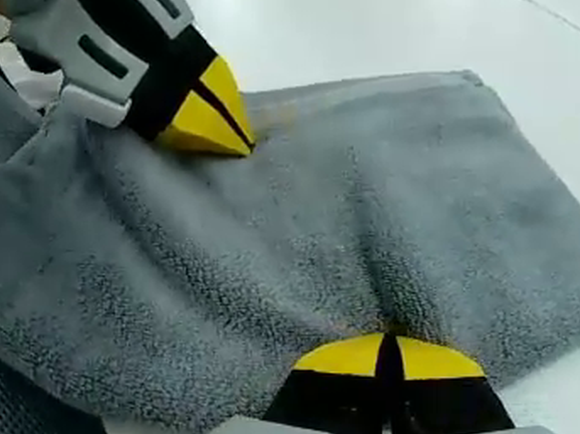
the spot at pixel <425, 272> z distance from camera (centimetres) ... 12.0
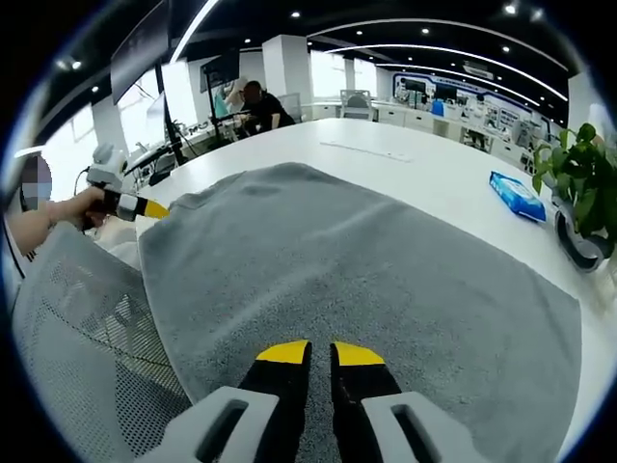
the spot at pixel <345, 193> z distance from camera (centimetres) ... 32.1
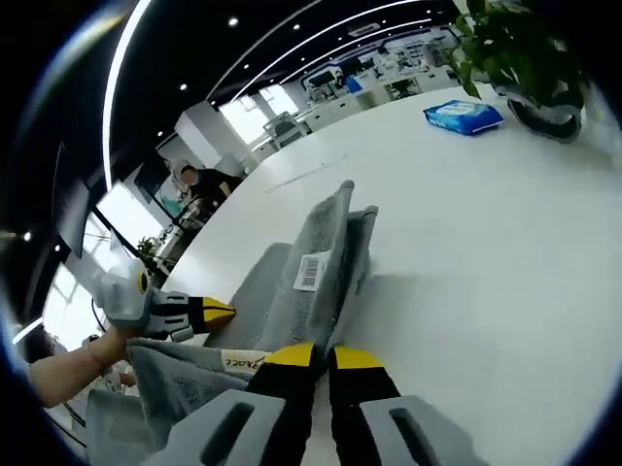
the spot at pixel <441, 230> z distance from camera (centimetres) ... 17.8
